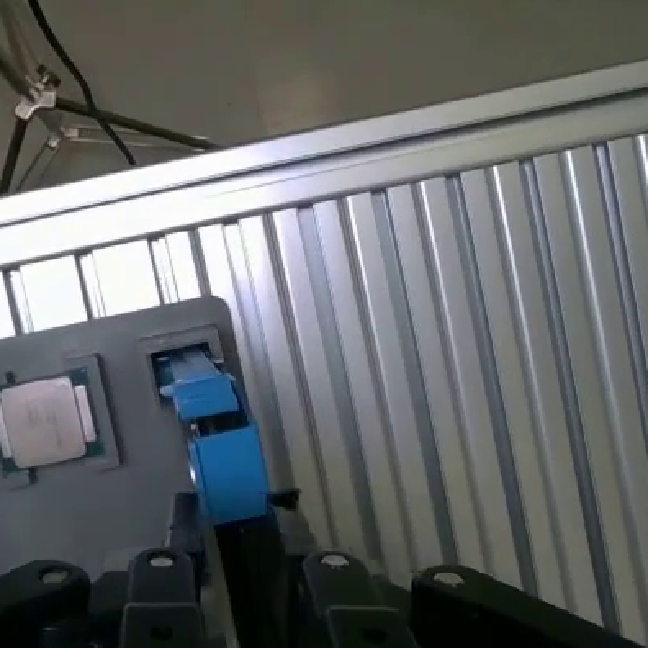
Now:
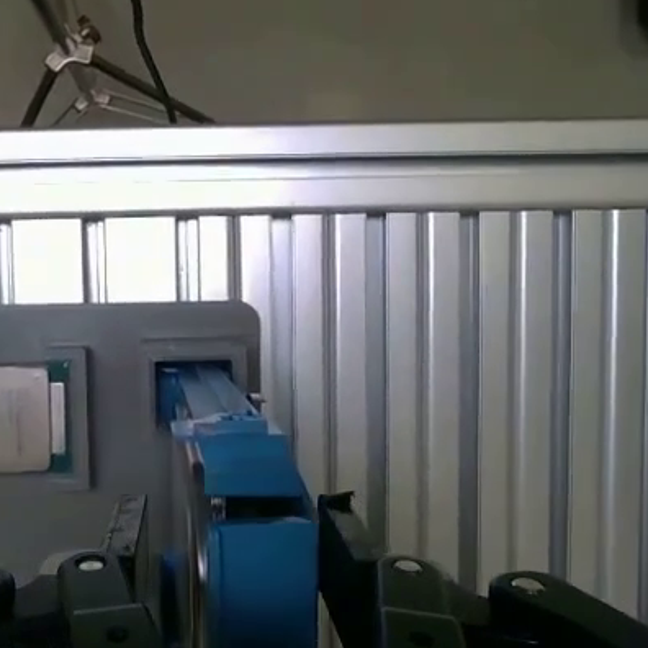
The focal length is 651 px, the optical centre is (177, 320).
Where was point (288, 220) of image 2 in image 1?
[236, 224]
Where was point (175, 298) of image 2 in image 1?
[159, 303]
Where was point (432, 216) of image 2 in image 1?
[351, 198]
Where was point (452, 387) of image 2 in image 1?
[392, 330]
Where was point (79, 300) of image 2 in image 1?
[84, 318]
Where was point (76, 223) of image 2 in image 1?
[70, 259]
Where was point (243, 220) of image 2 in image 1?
[200, 231]
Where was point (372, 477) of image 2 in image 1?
[342, 414]
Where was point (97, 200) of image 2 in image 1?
[82, 238]
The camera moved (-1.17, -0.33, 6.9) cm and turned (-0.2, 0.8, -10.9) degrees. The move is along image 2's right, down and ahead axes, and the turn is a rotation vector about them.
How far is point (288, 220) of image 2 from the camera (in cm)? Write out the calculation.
Same point in image 1: (236, 224)
Lens distortion: small
With the camera's turn undone = (236, 224) rotated by (0.2, -0.8, 10.9) degrees = (244, 234)
Shift in x = 244 - 288 = -44 px
Pixels from centre = 244 - 177 = 67 px
Depth = (focal length × move right - pixels from centre × move ahead) / shift = (651 × (-1.17) - 67 × 6.9) / (-44) = (-761.67 - 462.3) / (-44) = -1223.97 / (-44) = 27.8 cm
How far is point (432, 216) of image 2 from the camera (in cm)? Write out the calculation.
Same point in image 1: (351, 198)
Lens distortion: small
With the camera's turn undone = (351, 198) rotated by (0.2, -0.8, 10.9) degrees = (361, 230)
Shift in x = 361 - 432 = -71 px
Pixels from centre = 361 - 177 = 184 px
Depth = (focal length × move right - pixels from centre × move ahead) / shift = (651 × (-1.17) - 184 × 6.9) / (-71) = (-761.67 - 1269.6) / (-71) = -2031.27 / (-71) = 28.6 cm
